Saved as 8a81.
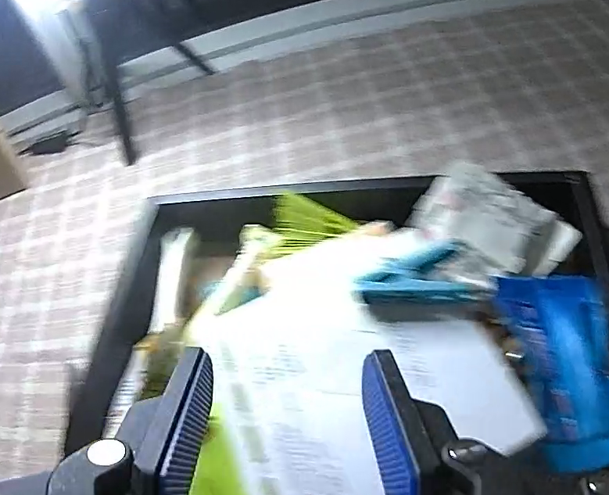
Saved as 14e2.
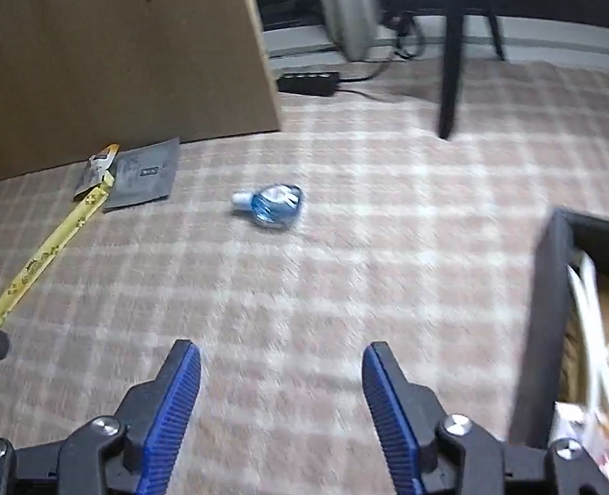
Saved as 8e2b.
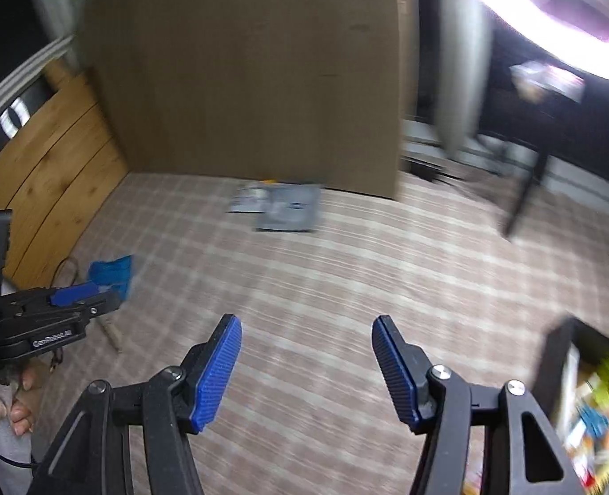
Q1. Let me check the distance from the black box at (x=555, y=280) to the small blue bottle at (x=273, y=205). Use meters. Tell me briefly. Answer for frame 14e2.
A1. Somewhere around 0.197 m.

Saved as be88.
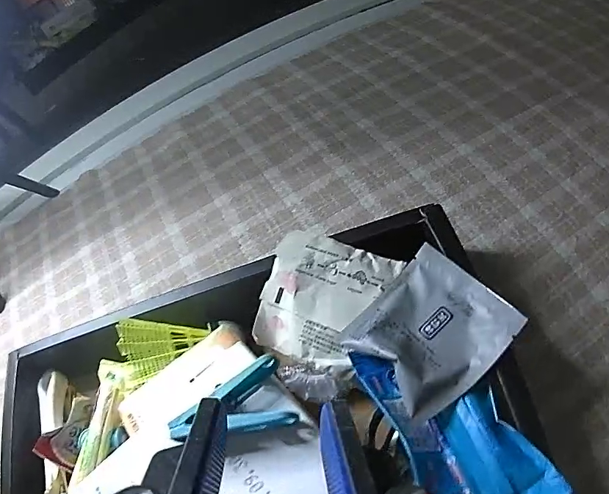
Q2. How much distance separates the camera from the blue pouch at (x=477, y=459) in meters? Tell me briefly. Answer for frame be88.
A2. Somewhere near 0.169 m.

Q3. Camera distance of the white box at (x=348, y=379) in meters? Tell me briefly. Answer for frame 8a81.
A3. Somewhere near 0.194 m.

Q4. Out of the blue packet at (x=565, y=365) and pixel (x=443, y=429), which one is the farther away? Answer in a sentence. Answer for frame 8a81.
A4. I think the blue packet at (x=565, y=365).

